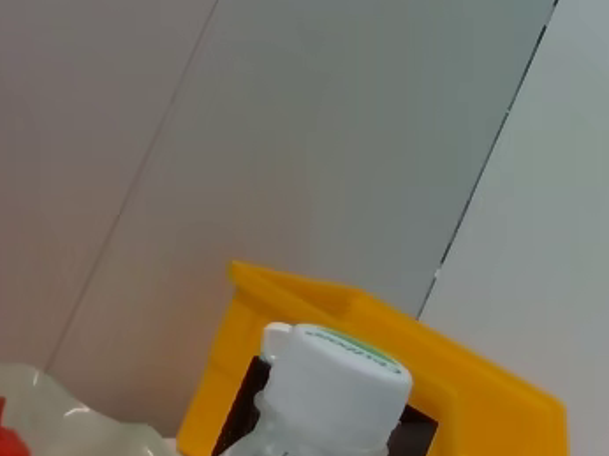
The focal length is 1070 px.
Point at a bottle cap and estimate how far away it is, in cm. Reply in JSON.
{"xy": [338, 391], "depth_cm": 23.2}
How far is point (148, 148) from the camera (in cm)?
63.1
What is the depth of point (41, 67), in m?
0.55
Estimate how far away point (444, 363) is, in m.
0.71
